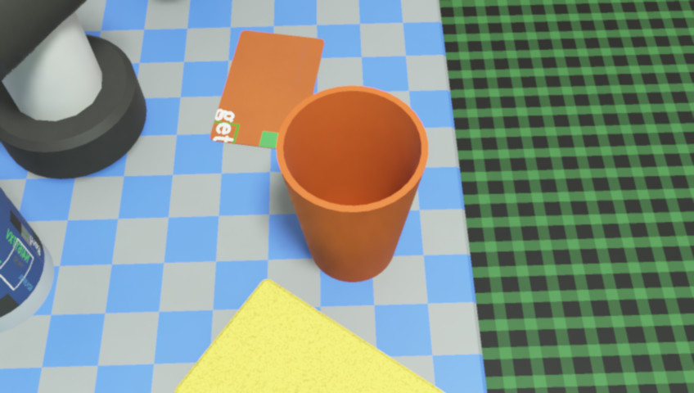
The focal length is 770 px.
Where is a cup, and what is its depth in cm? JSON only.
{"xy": [352, 169], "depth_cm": 39.5}
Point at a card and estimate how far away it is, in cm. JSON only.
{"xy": [265, 86], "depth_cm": 46.8}
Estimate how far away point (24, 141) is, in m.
0.41
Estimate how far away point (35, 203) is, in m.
0.43
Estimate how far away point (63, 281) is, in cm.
40.5
